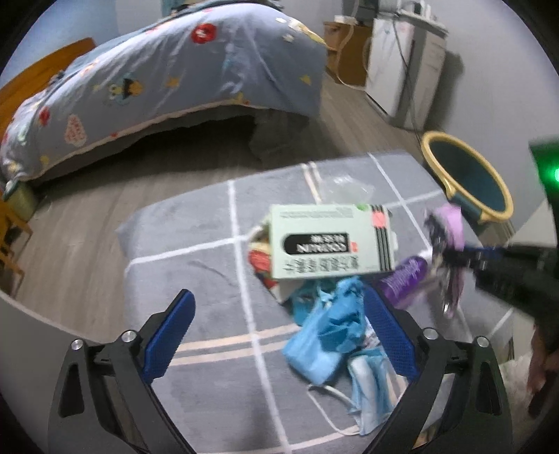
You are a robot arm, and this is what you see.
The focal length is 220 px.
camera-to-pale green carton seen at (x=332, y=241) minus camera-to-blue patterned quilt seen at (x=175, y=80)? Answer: about -27.4 cm
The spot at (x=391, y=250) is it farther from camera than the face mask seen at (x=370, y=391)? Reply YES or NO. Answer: YES
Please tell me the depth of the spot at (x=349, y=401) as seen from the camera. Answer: about 15.0 cm
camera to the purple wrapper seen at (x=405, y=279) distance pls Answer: about 18.9 cm
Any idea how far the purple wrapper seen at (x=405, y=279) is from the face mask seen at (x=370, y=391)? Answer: about 11.5 cm
